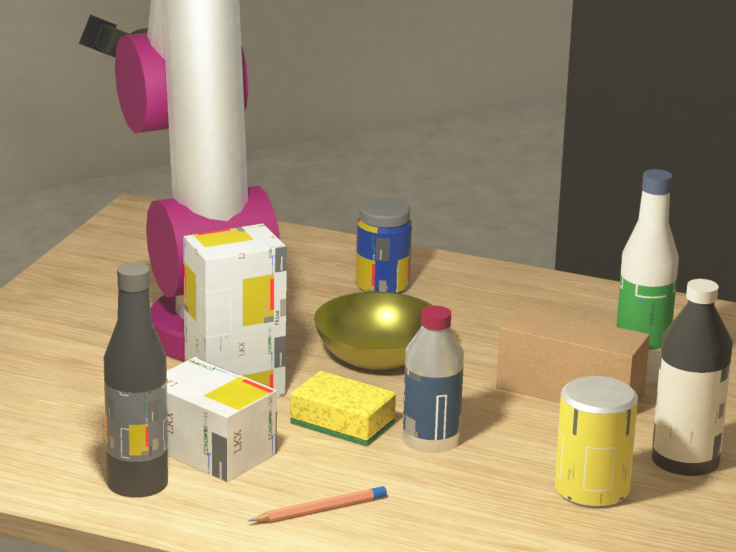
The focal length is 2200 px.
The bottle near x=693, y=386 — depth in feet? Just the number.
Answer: 7.1
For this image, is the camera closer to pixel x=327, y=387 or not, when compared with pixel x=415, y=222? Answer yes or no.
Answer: Yes.
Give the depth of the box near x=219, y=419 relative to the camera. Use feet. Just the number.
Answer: 7.0
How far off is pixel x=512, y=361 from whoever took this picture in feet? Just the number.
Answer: 7.7
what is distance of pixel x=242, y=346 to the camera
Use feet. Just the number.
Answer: 7.5
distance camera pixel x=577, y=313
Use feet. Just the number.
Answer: 8.3
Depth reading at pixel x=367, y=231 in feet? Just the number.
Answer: 8.3
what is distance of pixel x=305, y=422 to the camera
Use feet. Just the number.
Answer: 7.5
